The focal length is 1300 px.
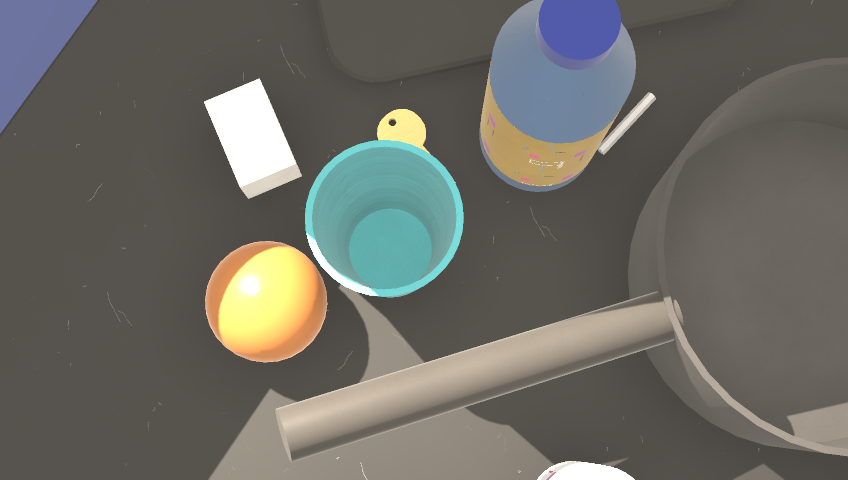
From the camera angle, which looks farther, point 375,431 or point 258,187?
point 258,187

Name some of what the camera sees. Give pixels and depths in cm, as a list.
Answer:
- ball [266, 301]: 58.0 cm

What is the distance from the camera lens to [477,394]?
0.523 meters

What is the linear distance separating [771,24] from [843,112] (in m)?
0.064

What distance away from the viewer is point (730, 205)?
0.639m

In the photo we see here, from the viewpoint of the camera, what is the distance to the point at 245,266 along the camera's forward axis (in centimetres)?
58.6

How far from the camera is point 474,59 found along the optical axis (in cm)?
64.6

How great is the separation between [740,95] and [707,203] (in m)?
0.096

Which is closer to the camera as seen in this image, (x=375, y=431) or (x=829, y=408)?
(x=375, y=431)

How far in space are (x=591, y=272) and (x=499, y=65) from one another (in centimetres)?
15.7

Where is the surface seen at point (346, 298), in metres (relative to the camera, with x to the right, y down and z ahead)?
(-0.038, 0.029, 0.637)

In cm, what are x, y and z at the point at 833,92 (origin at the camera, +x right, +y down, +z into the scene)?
(18.9, -6.8, 59.7)

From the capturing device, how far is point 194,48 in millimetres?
656

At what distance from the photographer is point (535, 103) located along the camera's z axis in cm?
51.0

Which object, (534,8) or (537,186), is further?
(537,186)

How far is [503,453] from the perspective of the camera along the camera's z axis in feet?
2.052

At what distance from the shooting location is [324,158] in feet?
2.124

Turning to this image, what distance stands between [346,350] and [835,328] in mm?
238
